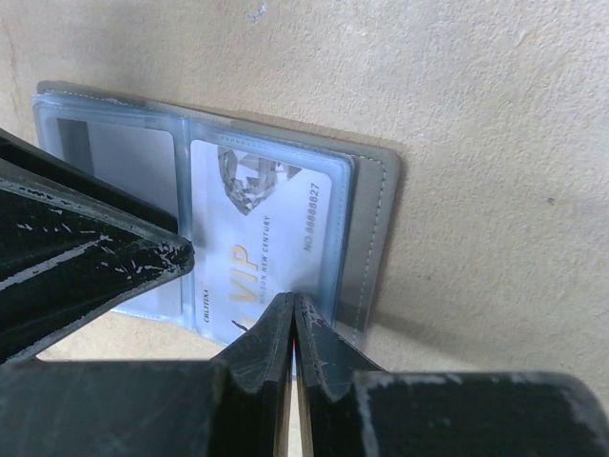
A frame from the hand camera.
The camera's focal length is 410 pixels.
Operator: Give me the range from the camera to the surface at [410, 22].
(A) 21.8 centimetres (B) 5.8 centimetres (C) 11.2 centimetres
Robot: C
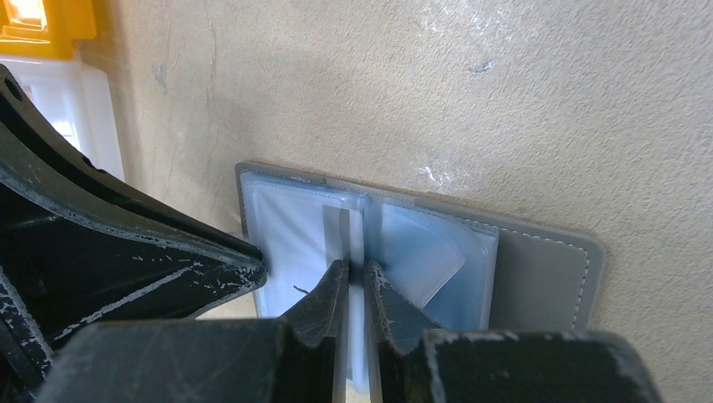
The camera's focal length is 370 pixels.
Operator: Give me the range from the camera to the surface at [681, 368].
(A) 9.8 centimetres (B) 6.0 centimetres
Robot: A
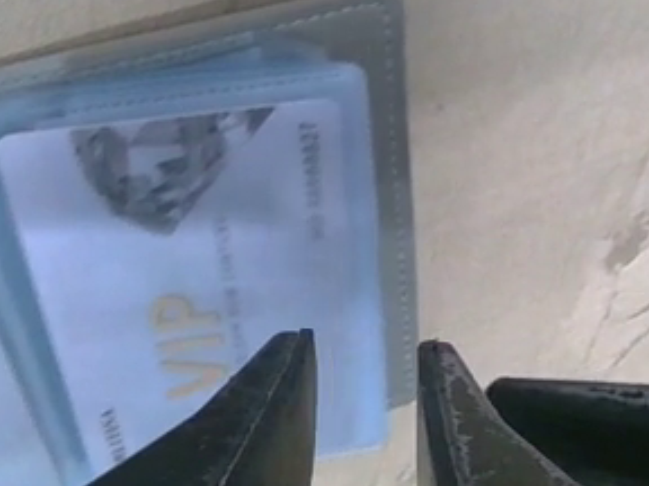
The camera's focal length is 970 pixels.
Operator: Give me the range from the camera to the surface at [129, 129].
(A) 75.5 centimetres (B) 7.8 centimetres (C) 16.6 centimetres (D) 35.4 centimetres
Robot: C
